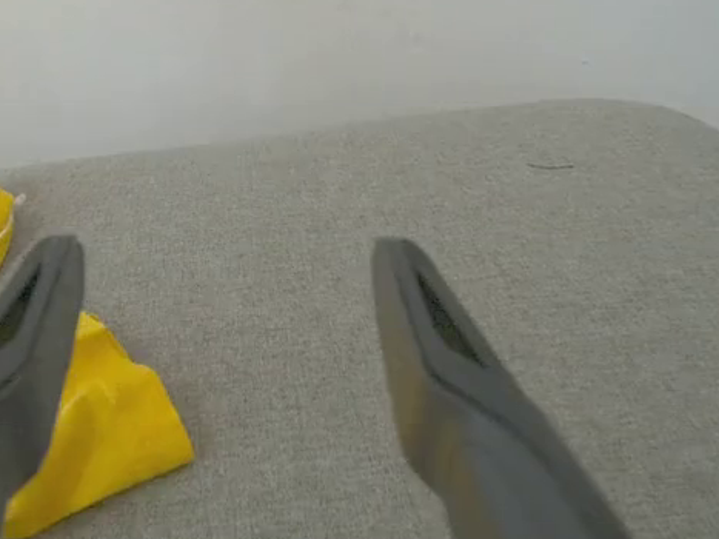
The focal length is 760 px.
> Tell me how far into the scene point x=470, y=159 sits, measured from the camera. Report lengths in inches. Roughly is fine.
15 inches, roughly.
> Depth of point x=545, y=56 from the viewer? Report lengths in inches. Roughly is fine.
About 21 inches.
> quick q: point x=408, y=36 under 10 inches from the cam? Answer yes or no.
no
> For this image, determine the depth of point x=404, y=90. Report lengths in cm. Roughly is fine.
About 53 centimeters from the camera.
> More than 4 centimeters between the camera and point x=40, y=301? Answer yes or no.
yes
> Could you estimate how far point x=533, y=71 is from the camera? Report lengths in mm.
Point x=533, y=71 sits about 544 millimeters away.
